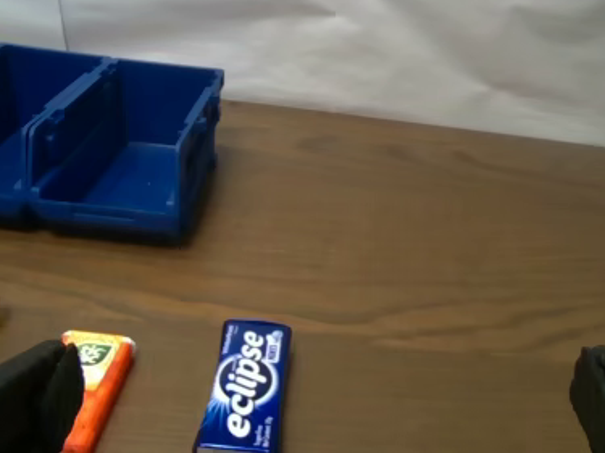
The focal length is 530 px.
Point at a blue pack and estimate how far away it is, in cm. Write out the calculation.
Location: (241, 429)
Opposite edges: (211, 392), (282, 400)
Size in pixels = √((282 - 211)² + (400 - 392)²) = 71 px
Real size ≈ 3.4 cm
Depth = focal length × real size / size in pixels = 530 × 3.4 / 71 = 25.4 cm
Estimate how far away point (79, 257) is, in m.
0.360
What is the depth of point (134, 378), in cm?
28.4
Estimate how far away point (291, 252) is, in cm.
39.4
